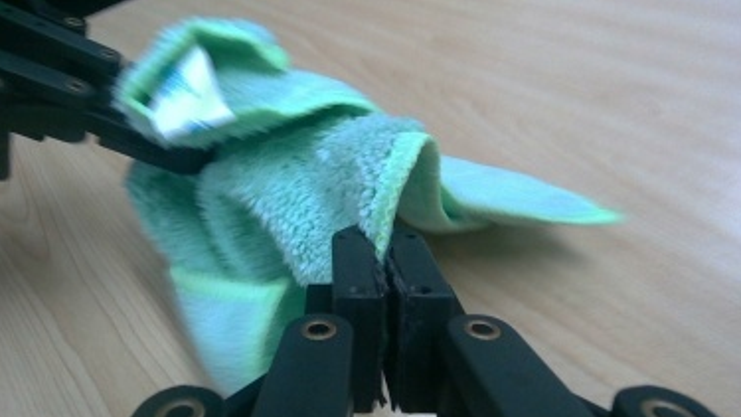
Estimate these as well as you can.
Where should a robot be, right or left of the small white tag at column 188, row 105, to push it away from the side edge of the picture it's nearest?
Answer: Left
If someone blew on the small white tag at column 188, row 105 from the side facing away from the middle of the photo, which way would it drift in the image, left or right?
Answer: Right
